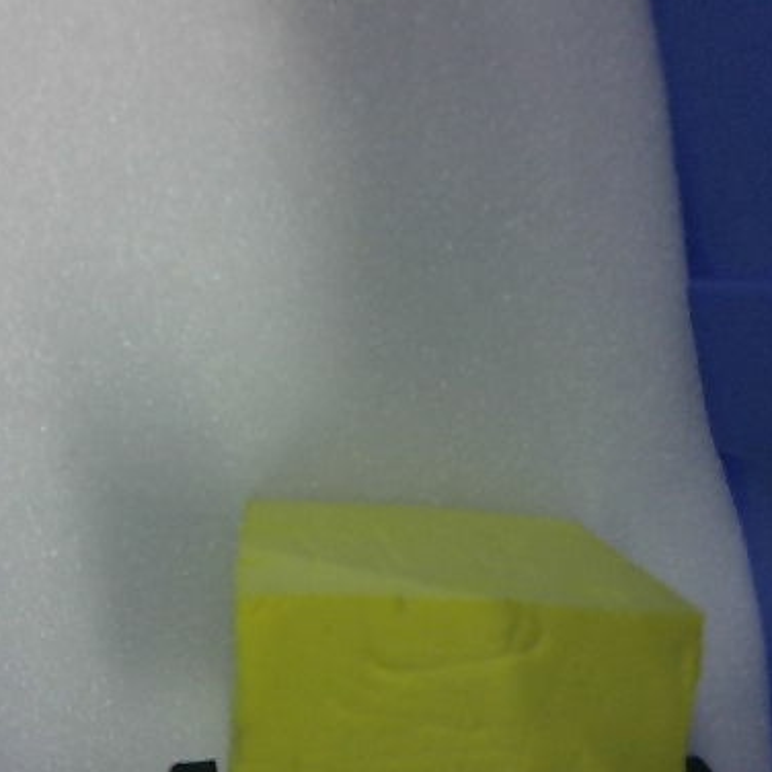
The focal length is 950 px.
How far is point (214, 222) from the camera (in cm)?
16.7
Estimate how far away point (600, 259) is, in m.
0.174
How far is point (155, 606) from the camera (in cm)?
17.8
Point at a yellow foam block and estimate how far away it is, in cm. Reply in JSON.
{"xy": [465, 695], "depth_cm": 11.8}
